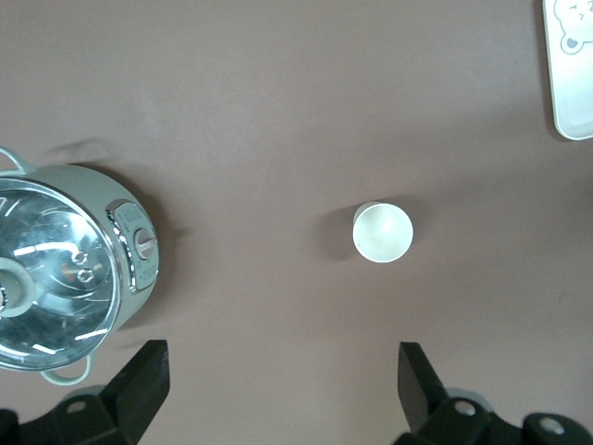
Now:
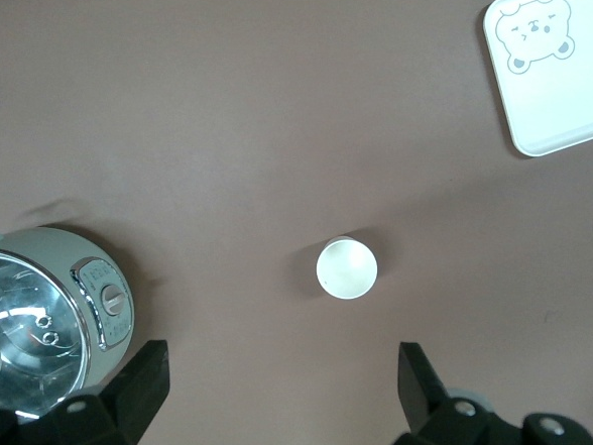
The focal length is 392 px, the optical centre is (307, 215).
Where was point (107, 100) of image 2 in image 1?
[148, 39]
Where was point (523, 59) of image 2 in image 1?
[577, 39]
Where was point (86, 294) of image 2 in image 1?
[120, 234]
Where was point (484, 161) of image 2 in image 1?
[523, 140]
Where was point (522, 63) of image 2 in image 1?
[575, 43]
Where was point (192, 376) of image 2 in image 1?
[210, 328]
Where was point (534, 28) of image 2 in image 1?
[592, 8]
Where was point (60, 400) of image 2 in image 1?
[84, 338]
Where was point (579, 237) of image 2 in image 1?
out of view
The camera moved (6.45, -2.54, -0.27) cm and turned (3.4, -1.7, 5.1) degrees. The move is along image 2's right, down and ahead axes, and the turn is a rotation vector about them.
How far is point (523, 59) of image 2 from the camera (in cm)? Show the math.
Same point in image 1: (577, 39)
Lens distortion: small
Corrected for the turn = (577, 39) rotated by (-3.4, 1.7, -5.1) degrees = (571, 40)
Disparity in x = 571 − 523 = 48 px
Pixels from centre = 571 − 307 = 264 px
Depth = (focal length × move right − pixels from centre × move ahead) ÷ disparity = (392 × 6.45 − 264 × (-0.27)) ÷ 48 = (2528.4 − (-71.28)) ÷ 48 = 2599.68 ÷ 48 = 54.2 cm
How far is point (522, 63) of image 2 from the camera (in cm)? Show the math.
Same point in image 1: (575, 43)
Lens distortion: small
Corrected for the turn = (575, 43) rotated by (-3.4, 1.7, -5.1) degrees = (570, 44)
Disparity in x = 570 − 522 = 48 px
Pixels from centre = 570 − 307 = 263 px
Depth = (focal length × move right − pixels from centre × move ahead) ÷ disparity = (392 × 6.45 − 263 × (-0.27)) ÷ 48 = (2528.4 − (-71.01)) ÷ 48 = 2599.41 ÷ 48 = 54.2 cm
